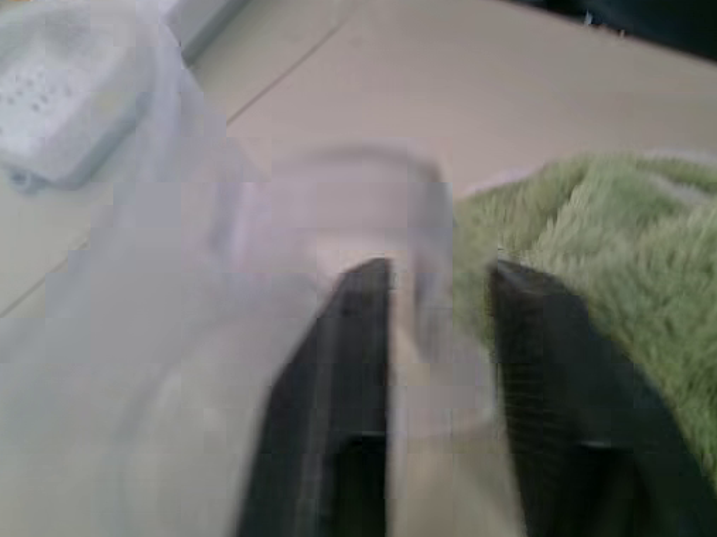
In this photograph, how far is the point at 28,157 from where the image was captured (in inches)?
9.89

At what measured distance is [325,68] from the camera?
0.871 ft

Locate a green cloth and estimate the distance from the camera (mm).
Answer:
[645,236], 89 mm

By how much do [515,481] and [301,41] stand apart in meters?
0.259

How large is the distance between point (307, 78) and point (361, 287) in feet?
0.680

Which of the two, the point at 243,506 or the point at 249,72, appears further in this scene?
the point at 249,72

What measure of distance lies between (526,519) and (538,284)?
0.031m

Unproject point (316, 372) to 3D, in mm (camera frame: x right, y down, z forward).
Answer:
(-5, 12, 68)

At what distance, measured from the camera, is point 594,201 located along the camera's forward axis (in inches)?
4.22

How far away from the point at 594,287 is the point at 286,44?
0.244 meters

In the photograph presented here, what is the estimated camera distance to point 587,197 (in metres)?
0.109

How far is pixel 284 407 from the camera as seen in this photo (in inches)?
2.54

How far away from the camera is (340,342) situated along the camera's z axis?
0.072m

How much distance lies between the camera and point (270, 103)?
26.2 cm

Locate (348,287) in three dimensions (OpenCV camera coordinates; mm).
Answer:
(-1, 3, 83)

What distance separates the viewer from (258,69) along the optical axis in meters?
0.283

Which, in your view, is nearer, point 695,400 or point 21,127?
point 695,400
